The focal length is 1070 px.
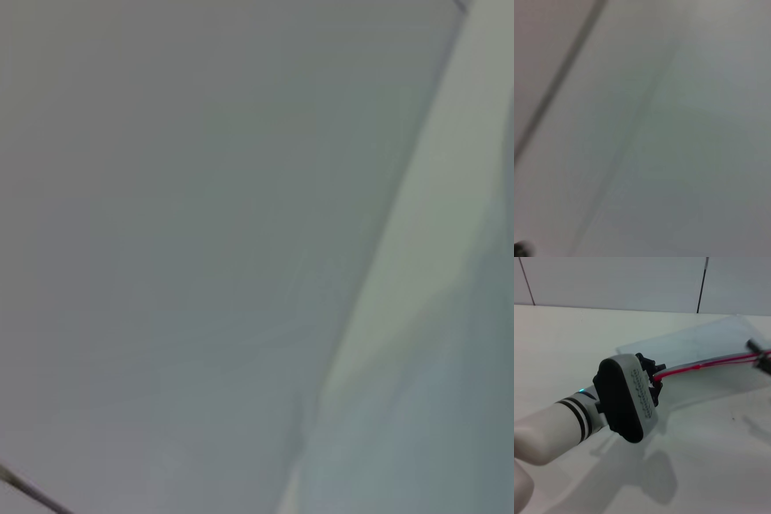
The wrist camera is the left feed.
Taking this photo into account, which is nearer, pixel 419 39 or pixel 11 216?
pixel 11 216

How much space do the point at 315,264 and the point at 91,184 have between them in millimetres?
140

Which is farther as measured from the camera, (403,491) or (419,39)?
(419,39)

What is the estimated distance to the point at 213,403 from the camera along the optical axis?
514 millimetres

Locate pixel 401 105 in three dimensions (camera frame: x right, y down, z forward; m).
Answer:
(0.085, -0.089, 0.633)

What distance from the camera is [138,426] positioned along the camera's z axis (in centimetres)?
48.5

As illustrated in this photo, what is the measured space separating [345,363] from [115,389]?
13.6 centimetres

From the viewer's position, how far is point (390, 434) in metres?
0.49

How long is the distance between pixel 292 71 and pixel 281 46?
14mm

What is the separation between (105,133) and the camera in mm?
497

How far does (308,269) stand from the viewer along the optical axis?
1.868 feet

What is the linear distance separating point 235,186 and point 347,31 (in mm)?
128

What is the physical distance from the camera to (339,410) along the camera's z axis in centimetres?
54.2

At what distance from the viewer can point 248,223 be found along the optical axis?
54.6 cm

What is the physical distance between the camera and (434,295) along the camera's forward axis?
529 mm

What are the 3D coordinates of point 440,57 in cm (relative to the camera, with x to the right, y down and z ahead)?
(11.3, -12.3, 66.0)

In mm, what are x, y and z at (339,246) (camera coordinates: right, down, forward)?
(45, -6, 587)

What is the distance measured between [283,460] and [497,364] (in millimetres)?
133

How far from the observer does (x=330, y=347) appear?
57.2cm

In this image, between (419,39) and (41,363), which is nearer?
(41,363)

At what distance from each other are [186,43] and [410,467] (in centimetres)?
23.2
